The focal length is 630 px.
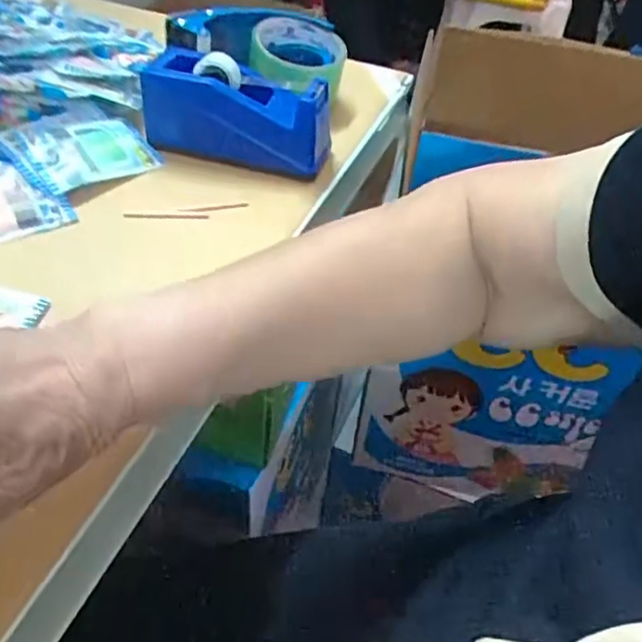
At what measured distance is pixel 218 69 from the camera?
0.50 metres

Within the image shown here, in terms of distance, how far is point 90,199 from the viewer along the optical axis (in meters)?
0.47

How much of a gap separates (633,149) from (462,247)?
93 millimetres

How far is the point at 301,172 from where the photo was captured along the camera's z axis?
523 millimetres

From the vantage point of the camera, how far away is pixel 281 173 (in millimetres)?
529

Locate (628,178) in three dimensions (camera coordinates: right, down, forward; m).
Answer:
(0.134, -0.062, 0.274)

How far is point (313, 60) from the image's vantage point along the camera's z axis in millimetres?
632

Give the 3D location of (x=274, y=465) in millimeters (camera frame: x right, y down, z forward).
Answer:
(-47, 146, 635)

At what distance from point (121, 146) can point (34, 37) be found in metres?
0.17

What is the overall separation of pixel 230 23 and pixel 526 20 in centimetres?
127.2

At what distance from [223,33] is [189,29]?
3.0 cm

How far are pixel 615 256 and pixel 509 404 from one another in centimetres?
39.8

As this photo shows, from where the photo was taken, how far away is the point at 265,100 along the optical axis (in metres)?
0.50

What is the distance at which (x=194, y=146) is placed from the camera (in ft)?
1.72

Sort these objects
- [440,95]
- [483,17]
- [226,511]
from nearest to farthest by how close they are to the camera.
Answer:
[226,511] → [440,95] → [483,17]

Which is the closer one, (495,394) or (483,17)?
(495,394)

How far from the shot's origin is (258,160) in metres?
0.52

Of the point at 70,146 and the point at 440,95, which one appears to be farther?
the point at 440,95

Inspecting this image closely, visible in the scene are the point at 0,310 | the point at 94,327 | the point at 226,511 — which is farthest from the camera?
the point at 226,511

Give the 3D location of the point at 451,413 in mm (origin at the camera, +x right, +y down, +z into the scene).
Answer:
(144, 102, 695)

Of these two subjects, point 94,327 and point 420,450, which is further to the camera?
point 420,450

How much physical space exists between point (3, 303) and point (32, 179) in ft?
0.41

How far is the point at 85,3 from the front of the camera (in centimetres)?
74.1
